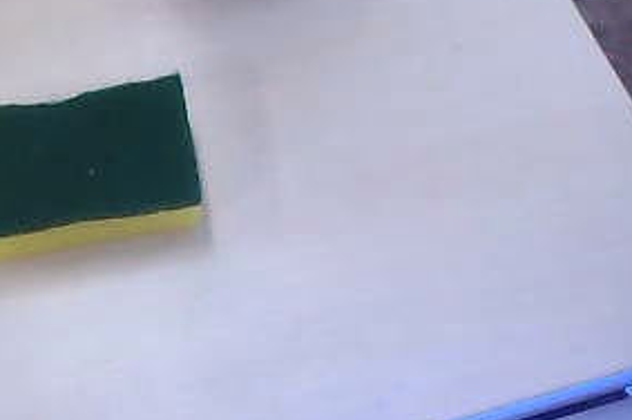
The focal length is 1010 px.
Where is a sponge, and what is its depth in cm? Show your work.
Position in the image: (97, 164)
Opposite edges: (65, 101), (88, 242)
Size in pixels = √((88 - 65)² + (242 - 101)²) = 143 px
Physical size ≈ 6.7 cm
Distance = focal length · physical size / size in pixels = 1010 · 6.7 / 143 = 47.3 cm
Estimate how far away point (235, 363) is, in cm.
43.7
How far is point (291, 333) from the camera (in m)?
0.446
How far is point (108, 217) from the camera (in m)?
0.444
